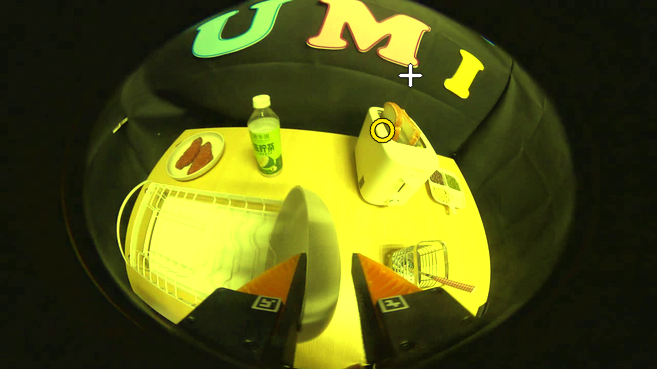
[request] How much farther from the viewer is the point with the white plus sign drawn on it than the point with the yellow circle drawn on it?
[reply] 77mm.
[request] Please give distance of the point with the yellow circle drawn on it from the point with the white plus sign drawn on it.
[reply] 342mm.
